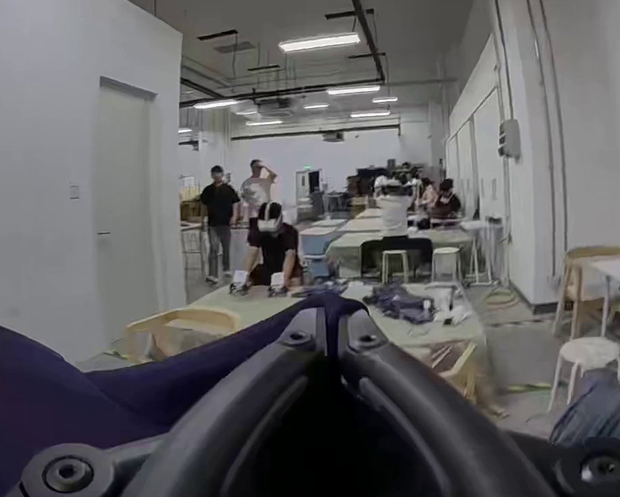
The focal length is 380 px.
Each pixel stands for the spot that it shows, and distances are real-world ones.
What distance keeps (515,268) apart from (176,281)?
361.2 centimetres

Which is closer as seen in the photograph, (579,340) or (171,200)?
(579,340)

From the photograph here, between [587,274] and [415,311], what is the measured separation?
1282mm

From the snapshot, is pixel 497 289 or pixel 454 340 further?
pixel 497 289

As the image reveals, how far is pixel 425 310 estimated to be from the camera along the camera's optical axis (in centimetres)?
234.8

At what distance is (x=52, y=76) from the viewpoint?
2183mm

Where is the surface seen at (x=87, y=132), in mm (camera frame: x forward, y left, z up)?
(2631, 1791, 812)

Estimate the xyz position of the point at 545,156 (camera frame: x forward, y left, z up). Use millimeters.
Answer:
(2955, -2127, 723)

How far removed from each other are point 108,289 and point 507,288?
4.12 meters

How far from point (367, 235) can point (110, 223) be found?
3.71 m

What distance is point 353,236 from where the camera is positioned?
226.26 inches

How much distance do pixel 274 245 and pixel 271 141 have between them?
16.430 feet

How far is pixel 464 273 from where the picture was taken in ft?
16.28

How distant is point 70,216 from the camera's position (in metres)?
2.56

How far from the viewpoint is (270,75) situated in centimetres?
857.1

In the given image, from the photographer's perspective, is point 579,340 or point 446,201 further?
point 446,201

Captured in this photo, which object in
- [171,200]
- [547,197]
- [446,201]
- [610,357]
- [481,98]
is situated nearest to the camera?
[610,357]

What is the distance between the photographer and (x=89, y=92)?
8.418 feet

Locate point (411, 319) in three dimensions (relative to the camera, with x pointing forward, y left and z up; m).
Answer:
(2.287, -0.604, -0.447)

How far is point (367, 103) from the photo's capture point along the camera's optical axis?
24.699ft

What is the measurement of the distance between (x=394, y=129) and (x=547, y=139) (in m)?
4.68

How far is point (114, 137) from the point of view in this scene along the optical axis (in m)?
3.01

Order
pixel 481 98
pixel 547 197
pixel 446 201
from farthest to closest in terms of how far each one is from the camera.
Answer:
pixel 446 201, pixel 481 98, pixel 547 197
